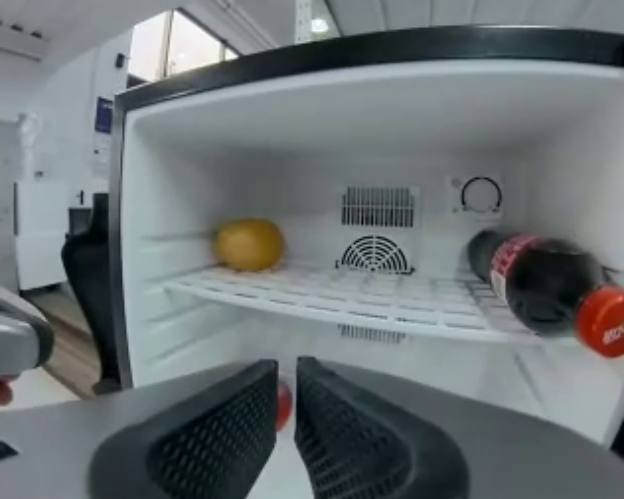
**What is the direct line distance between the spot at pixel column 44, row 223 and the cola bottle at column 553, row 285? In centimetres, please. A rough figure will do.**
About 343 centimetres.

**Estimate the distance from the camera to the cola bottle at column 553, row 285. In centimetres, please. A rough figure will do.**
About 14 centimetres.

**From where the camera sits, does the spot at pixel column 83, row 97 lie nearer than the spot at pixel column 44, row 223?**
No.

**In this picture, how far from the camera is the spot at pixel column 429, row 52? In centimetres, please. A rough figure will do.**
About 13 centimetres.

